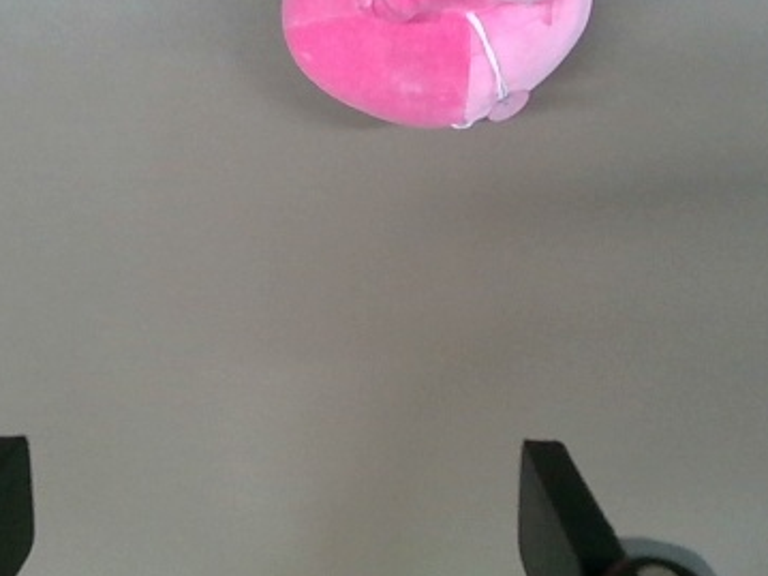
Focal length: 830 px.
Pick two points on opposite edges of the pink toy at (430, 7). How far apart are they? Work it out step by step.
Physical span: about 18.6 cm
Opposite edges: (283, 7), (589, 7)
Span in the image = 589 - 283 = 306 px
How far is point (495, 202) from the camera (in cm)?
63.0
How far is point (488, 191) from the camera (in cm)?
62.9
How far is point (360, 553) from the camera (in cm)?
70.6
